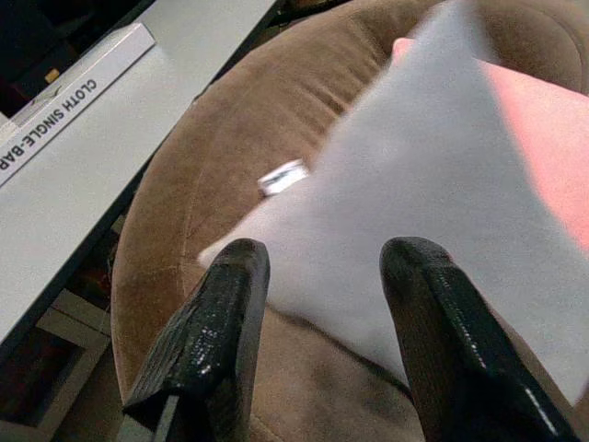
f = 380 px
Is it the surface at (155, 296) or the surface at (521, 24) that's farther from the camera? surface at (521, 24)
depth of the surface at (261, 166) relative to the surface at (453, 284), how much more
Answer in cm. 40.1
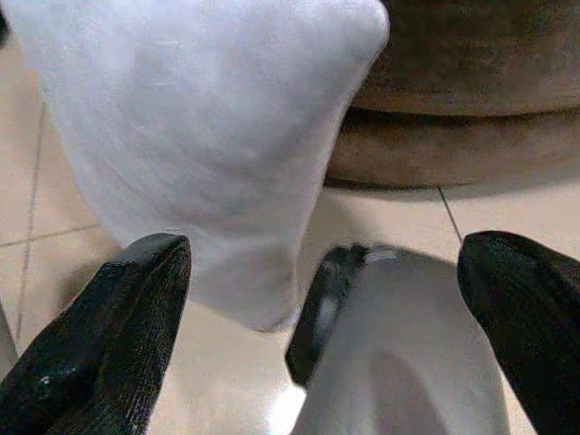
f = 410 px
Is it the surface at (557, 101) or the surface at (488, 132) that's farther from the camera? surface at (488, 132)
